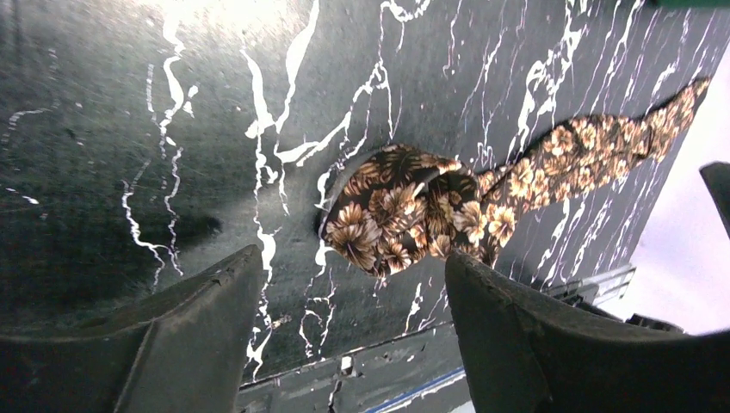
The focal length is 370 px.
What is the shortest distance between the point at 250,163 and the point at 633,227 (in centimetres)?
67.1

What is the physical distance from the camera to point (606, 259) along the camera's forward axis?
0.566 meters

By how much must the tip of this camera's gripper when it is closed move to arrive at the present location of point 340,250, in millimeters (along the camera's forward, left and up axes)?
(39, 7, -3)

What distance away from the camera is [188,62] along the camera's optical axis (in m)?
0.131

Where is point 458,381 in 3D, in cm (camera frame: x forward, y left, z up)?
(37.3, -10.1, -17.3)

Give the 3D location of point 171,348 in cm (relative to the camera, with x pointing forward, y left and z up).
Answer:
(7.5, 3.8, -2.8)

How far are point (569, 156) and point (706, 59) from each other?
1.364 ft

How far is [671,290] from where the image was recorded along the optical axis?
0.644 m

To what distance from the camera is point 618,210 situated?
1.692 ft

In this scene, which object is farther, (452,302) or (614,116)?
(614,116)

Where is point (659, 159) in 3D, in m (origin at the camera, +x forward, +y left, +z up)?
(0.519, -0.426, 0.071)

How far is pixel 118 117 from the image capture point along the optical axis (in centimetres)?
12.4

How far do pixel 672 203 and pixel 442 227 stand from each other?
63.4 cm

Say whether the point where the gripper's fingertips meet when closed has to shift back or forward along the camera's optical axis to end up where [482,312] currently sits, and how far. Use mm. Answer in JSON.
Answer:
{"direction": "back", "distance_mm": 47}

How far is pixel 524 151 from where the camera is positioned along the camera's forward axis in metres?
0.299

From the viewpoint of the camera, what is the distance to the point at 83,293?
0.136 meters

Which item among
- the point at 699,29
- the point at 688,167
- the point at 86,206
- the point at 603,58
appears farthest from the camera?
the point at 688,167

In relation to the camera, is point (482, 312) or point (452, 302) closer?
point (482, 312)

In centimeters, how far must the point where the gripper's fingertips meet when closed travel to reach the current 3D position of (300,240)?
4.9

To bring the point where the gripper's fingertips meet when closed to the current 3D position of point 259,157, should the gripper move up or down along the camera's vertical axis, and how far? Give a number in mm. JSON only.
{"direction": "up", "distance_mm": 41}

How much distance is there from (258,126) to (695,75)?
64.8cm

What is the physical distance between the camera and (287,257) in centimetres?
18.9

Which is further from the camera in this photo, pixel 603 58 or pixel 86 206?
pixel 603 58

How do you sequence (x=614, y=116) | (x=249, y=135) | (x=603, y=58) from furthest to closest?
(x=614, y=116) → (x=603, y=58) → (x=249, y=135)

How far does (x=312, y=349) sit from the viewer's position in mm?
225

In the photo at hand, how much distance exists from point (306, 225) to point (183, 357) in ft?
0.366

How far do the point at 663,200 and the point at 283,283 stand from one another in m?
0.731
